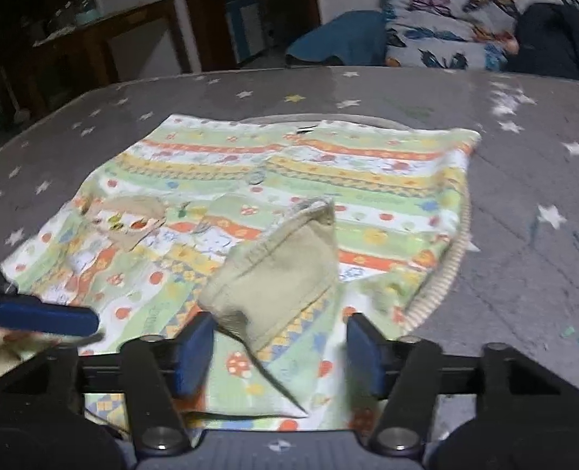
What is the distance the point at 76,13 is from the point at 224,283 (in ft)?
9.033

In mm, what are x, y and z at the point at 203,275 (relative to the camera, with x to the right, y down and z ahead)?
(-49, 23, 221)

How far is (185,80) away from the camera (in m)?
0.614

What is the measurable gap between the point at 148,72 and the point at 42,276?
2646 mm

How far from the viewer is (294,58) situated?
120.3 centimetres

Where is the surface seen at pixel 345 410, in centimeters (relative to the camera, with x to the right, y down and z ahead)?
(2.1, 6.6, 14.0)

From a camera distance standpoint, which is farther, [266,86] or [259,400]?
[266,86]

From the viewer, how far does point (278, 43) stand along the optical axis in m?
3.410

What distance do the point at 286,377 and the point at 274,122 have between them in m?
0.310

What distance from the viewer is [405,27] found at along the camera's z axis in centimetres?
147.5

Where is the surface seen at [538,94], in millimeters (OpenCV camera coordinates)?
(295, -163, 384)

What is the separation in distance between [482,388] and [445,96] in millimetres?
404

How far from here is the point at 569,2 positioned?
3.648 feet

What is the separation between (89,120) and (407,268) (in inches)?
21.74

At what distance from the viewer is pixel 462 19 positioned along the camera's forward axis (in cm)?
137.2

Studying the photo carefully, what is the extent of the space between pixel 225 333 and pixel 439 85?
40.4cm

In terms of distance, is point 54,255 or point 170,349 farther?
point 54,255

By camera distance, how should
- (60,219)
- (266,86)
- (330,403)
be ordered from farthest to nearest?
(266,86) → (60,219) → (330,403)

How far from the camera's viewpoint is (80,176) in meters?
0.391

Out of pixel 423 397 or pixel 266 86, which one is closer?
pixel 423 397

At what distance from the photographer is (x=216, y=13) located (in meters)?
2.260

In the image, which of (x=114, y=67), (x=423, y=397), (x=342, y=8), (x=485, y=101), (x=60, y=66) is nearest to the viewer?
(x=423, y=397)

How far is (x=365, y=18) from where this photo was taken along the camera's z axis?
147.1 cm
